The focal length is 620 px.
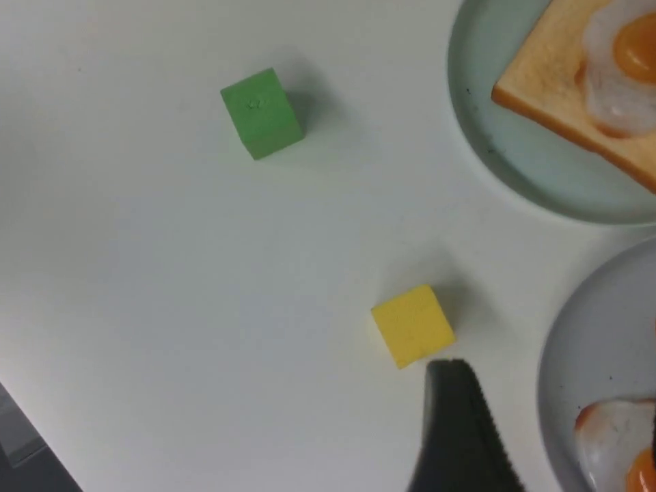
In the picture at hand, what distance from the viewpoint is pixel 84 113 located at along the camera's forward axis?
0.410m

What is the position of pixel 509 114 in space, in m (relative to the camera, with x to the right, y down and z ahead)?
(0.109, -0.079, 0.376)

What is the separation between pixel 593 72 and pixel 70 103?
323 millimetres

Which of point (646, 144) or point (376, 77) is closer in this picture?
point (646, 144)

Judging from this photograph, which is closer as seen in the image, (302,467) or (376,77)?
(302,467)

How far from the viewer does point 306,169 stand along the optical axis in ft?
1.269

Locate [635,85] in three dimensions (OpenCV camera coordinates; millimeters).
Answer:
(165, -87, 340)

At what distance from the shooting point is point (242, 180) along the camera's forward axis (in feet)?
1.280

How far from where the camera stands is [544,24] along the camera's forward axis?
36.1cm

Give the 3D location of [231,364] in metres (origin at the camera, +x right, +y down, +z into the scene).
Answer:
(-0.059, 0.072, 0.373)

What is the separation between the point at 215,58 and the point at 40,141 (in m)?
0.128

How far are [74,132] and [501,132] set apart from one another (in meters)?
0.273

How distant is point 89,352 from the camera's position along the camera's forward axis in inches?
15.11

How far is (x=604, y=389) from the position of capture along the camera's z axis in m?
0.344

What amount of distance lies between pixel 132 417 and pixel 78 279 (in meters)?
0.093

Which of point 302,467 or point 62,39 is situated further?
point 62,39

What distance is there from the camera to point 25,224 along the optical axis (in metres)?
0.402

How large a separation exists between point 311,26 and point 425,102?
0.292ft

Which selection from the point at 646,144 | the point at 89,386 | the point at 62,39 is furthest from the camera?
the point at 62,39

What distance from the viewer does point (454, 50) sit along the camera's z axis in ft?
1.234

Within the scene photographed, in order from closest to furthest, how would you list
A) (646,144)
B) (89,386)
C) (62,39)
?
(646,144) < (89,386) < (62,39)

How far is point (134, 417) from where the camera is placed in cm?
37.4

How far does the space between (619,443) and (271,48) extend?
309 mm
